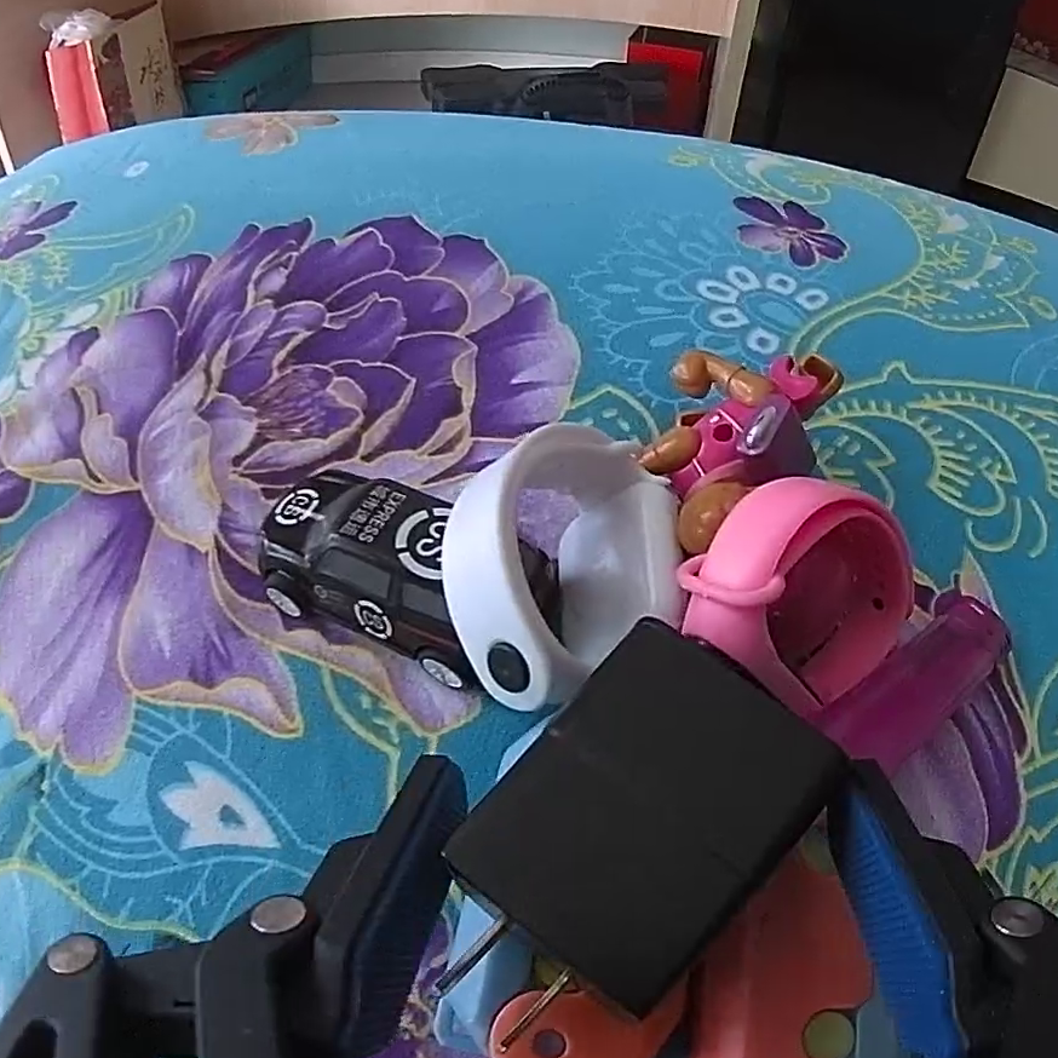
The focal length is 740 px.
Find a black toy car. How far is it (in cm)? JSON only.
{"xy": [354, 553], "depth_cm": 14.6}
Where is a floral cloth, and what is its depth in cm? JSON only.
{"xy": [91, 444], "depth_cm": 17.8}
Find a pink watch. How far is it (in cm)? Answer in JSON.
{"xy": [838, 580], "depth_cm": 15.7}
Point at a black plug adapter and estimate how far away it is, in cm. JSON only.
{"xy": [656, 805], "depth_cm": 10.1}
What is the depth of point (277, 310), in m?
0.218
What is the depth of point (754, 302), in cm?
23.7
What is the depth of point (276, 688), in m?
0.151
